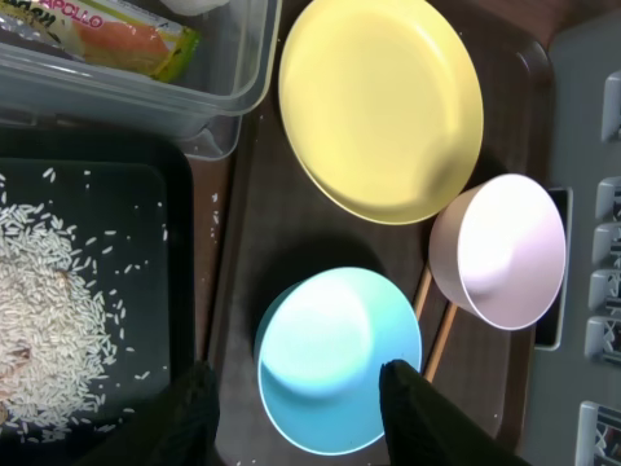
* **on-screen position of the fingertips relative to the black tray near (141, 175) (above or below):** Below.
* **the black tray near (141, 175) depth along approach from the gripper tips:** 18.5 centimetres.
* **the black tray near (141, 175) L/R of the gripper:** Left.
